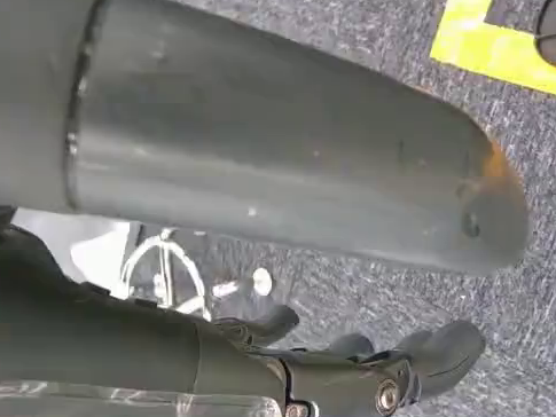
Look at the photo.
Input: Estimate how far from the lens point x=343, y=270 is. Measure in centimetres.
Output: About 74.3 cm from the camera.
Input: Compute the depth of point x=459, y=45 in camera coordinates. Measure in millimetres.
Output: Around 598 mm.
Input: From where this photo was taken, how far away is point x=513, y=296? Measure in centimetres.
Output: About 55.0 cm from the camera.
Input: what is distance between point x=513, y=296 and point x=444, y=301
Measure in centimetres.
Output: approx 9.3 cm
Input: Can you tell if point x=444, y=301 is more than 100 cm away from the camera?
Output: no
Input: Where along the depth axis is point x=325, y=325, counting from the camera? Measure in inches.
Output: I'd say 30.2 in.
